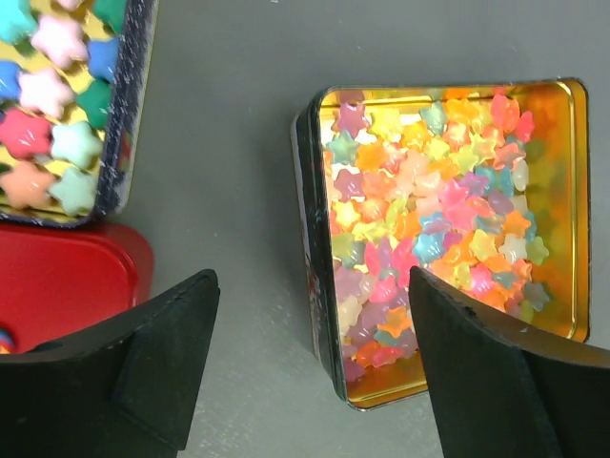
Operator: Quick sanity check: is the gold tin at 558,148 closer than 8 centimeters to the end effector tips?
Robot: no
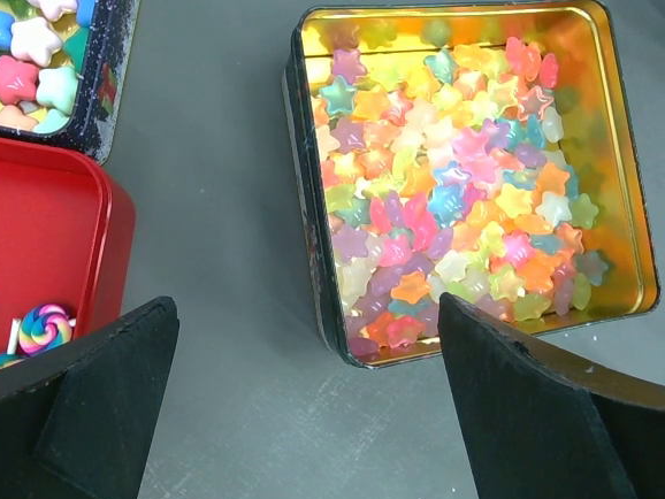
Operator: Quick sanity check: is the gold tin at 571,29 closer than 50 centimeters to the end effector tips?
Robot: yes
